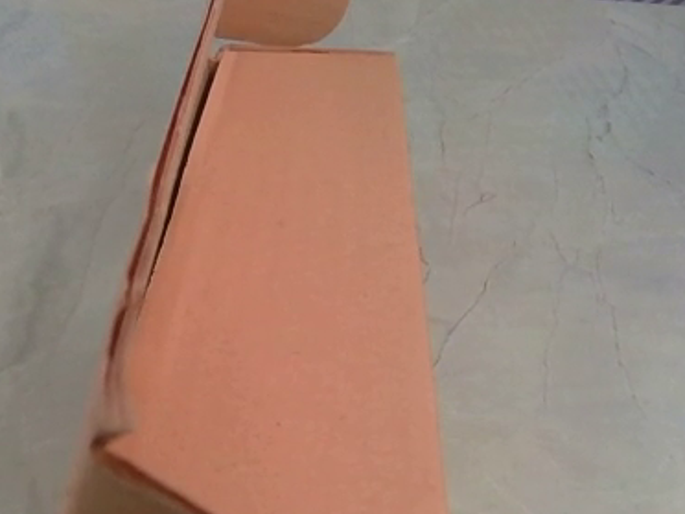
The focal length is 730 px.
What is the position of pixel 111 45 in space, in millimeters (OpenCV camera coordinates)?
(-138, -126, 431)

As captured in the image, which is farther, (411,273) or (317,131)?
(317,131)

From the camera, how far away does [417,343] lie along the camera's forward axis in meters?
0.092

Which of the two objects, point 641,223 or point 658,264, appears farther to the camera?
point 641,223

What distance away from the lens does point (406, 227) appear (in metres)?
0.111

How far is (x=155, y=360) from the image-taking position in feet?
0.272

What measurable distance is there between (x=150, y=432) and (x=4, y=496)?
136mm

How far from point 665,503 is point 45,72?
36.2 cm

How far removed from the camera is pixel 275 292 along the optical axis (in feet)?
0.313

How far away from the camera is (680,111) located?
0.388m

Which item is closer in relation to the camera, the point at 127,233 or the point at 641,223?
the point at 127,233

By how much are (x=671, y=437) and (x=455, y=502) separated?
0.070 metres

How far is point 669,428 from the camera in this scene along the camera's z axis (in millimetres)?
220

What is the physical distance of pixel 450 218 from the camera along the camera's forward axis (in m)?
0.301

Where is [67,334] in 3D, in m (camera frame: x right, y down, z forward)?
(-0.093, 0.026, 0.234)

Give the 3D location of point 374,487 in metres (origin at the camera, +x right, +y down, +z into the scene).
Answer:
(0.003, 0.024, 0.076)

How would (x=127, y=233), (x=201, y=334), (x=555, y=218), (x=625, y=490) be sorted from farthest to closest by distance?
(x=555, y=218)
(x=127, y=233)
(x=625, y=490)
(x=201, y=334)

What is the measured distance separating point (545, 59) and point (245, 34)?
307 mm

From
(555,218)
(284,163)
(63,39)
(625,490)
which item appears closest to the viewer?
(284,163)

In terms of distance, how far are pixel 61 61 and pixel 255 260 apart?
0.361 metres

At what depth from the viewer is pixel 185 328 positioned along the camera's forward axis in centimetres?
8.8

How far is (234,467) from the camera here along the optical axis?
0.074 m
